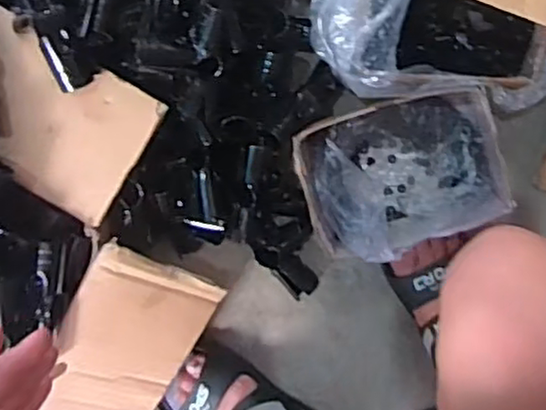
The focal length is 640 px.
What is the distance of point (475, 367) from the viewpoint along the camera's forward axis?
1.239ft

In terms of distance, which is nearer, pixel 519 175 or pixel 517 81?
pixel 517 81

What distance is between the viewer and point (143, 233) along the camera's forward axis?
0.707 m

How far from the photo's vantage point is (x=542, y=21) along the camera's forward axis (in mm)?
539

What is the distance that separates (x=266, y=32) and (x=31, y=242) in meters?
0.290

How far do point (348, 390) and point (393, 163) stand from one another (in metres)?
0.282

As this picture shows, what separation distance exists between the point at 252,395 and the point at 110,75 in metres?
0.380

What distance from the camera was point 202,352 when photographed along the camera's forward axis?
2.586 ft

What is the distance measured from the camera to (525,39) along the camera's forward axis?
25.97 inches

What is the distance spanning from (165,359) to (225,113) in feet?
0.890

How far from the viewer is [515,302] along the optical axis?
0.374 metres

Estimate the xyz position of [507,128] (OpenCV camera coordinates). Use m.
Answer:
(0.276, -0.089, 0.719)

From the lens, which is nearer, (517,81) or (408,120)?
(517,81)

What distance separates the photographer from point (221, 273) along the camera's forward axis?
78.4 cm

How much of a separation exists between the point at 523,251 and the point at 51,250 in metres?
0.440

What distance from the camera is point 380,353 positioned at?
2.642 ft

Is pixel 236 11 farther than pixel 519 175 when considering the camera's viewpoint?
No

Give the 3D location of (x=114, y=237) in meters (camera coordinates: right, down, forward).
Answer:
(-0.148, 0.027, 0.671)

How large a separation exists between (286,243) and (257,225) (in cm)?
4.9

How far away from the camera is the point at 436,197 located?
705mm

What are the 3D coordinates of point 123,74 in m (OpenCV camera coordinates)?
(-0.141, -0.129, 0.642)
